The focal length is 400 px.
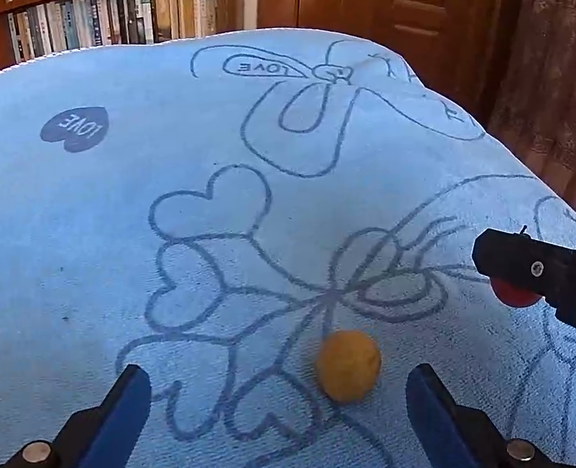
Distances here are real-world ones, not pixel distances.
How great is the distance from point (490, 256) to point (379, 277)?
67 mm

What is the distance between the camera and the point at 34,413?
0.129 meters

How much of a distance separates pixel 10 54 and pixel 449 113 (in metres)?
1.414

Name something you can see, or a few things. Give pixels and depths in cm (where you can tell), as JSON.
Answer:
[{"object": "small yellow-orange fruit", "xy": [346, 375], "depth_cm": 13.9}, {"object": "blue towel", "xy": [150, 205], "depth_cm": 22.5}, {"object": "tomato", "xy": [514, 293]}]

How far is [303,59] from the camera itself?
41.2 centimetres

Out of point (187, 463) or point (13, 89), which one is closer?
point (187, 463)

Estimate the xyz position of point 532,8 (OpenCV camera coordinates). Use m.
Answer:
(0.661, -0.625, 0.803)

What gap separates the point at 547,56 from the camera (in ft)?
2.624

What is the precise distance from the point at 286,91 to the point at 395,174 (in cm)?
13.1

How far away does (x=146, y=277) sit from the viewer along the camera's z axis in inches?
7.38

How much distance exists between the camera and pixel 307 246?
21.1 cm

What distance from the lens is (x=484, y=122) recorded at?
127.0 centimetres

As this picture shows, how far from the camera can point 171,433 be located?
13.3cm

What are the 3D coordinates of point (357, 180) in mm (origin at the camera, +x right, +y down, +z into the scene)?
(46, -35, 258)

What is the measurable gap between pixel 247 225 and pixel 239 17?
3.551ft

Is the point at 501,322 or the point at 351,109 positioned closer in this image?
the point at 501,322

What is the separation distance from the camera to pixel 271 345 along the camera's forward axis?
0.544ft

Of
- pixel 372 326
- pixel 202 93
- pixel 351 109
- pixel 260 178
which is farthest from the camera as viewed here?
pixel 202 93
